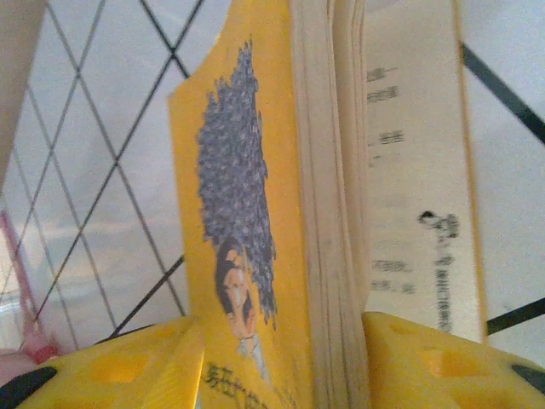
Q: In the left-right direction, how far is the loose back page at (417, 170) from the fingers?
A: 0.05m right
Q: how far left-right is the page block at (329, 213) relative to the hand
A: 0.01m right
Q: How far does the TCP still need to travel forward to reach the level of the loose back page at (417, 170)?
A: 0.04m
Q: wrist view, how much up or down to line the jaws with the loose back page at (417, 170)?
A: 0.03m up
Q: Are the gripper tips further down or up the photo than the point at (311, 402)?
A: up
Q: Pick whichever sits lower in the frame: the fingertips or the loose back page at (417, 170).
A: the fingertips
